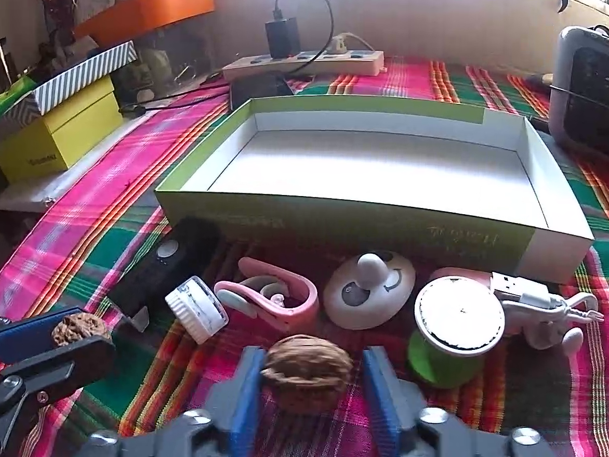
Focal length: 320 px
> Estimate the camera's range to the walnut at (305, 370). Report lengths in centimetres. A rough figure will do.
The walnut at (305, 370) sits 11 cm from the camera.
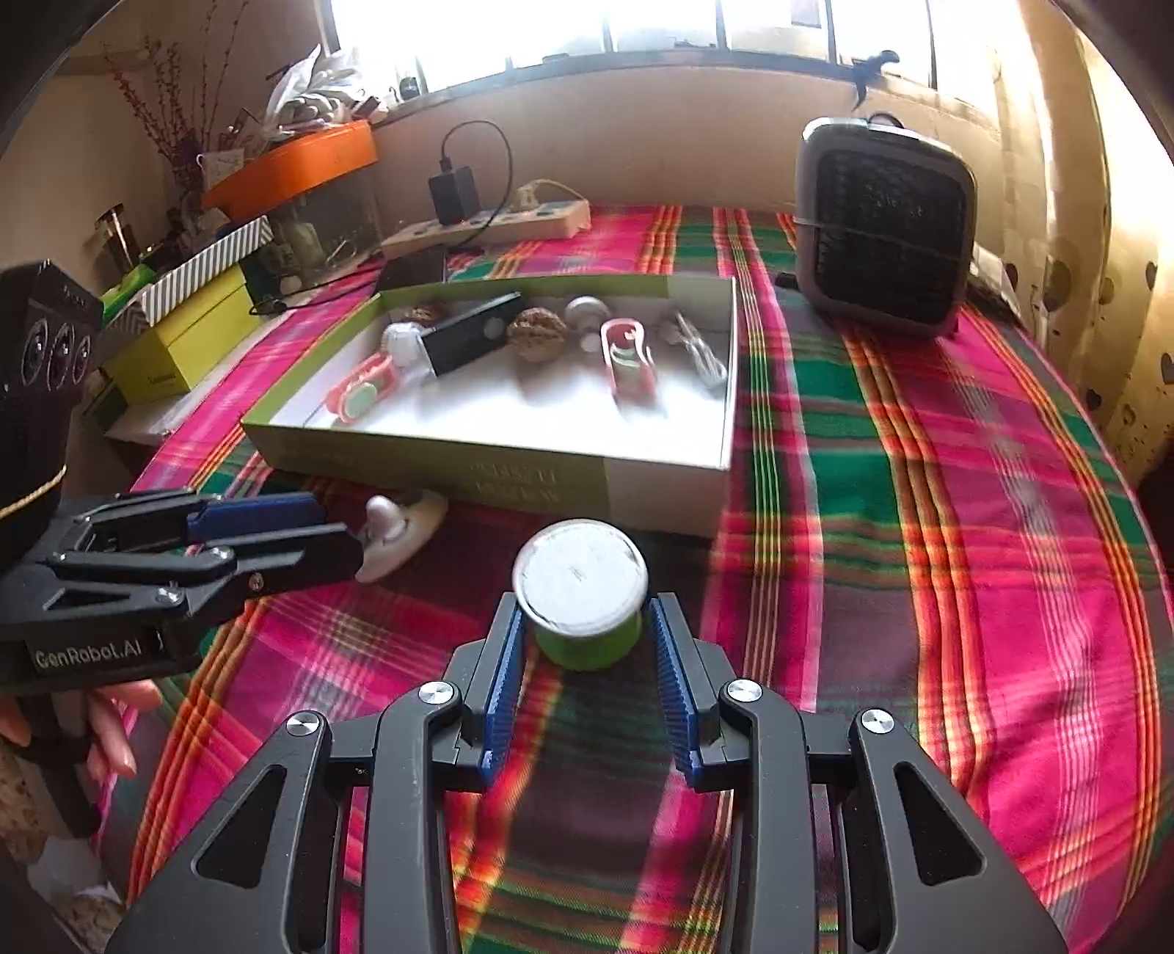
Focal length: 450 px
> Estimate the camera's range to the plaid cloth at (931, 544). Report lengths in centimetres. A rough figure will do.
The plaid cloth at (931, 544) sits 13 cm from the camera.
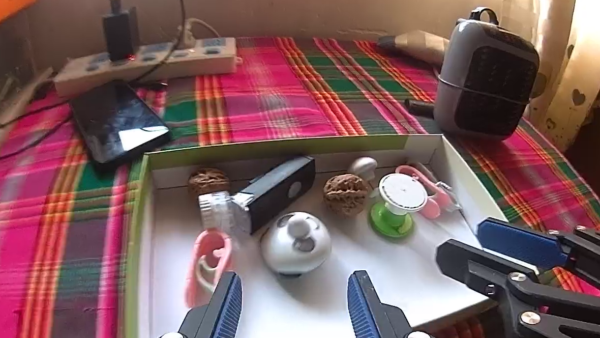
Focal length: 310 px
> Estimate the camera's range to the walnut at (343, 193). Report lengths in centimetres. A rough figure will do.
The walnut at (343, 193) sits 20 cm from the camera.
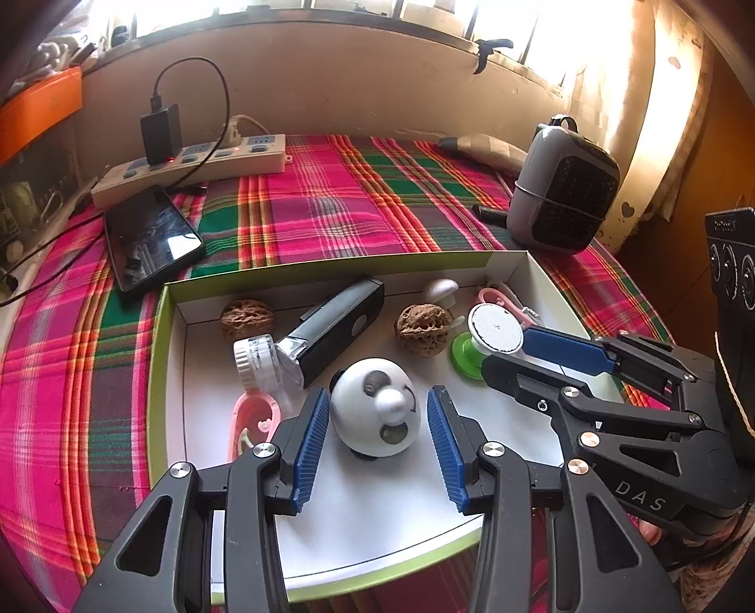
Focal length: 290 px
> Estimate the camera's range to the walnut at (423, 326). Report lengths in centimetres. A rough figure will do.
The walnut at (423, 326) sits 15 cm from the camera.
